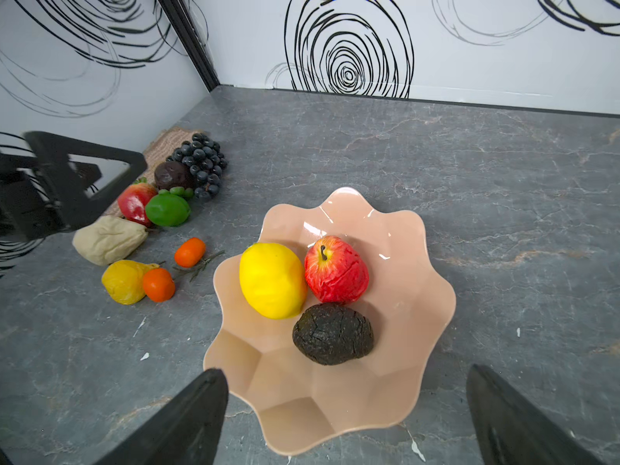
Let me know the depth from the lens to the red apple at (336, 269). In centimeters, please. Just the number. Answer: 26.9
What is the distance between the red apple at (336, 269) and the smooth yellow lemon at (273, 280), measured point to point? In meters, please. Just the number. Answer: 0.065
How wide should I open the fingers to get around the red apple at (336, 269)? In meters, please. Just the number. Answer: 0.062
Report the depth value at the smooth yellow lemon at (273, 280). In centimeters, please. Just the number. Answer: 26.6
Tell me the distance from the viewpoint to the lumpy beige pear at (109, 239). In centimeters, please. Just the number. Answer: 38.7
